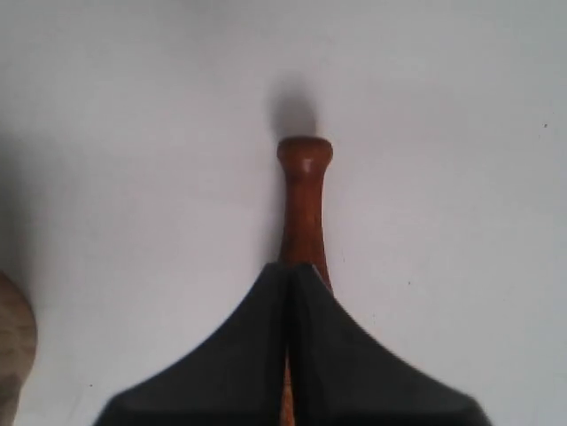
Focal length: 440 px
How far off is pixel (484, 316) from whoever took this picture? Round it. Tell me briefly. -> About 0.22 m from the camera.
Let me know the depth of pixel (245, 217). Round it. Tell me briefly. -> Roughly 0.20 m from the viewpoint.
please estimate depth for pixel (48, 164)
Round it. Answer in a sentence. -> It's about 0.19 m away.
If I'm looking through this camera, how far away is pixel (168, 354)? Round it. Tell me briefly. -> Estimated at 0.20 m.
